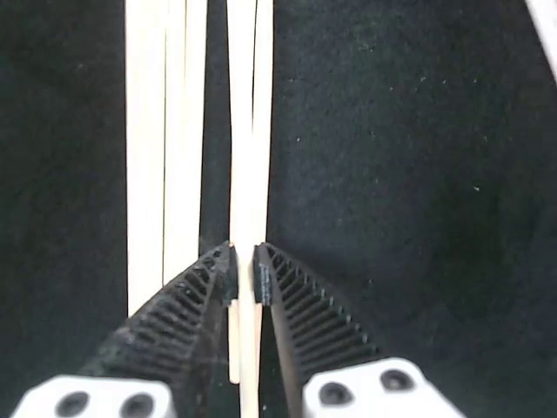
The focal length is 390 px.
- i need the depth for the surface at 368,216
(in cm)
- 14.3 centimetres
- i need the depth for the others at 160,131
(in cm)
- 12.8 centimetres
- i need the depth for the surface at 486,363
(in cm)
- 16.0 centimetres
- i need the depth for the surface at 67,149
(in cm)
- 13.0 centimetres
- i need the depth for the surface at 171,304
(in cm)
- 9.9 centimetres
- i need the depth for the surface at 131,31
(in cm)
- 12.5 centimetres
